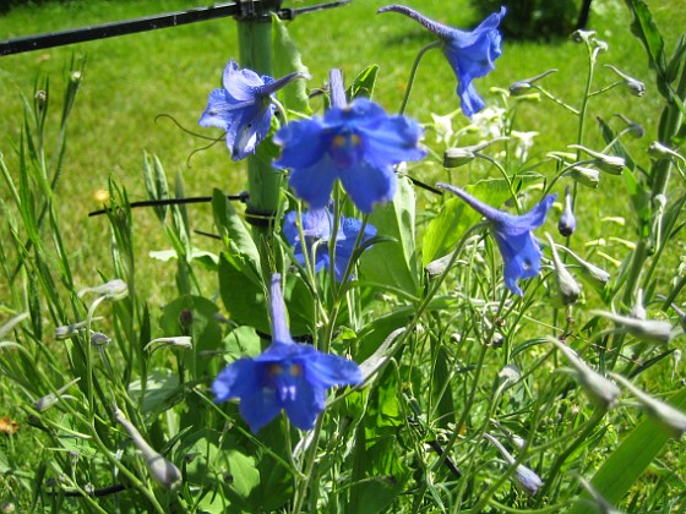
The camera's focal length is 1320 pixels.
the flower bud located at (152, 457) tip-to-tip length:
2.6 centimetres
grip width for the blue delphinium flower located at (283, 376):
3.9 centimetres
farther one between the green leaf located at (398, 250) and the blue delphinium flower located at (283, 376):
The green leaf
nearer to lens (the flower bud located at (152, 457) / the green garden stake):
The flower bud
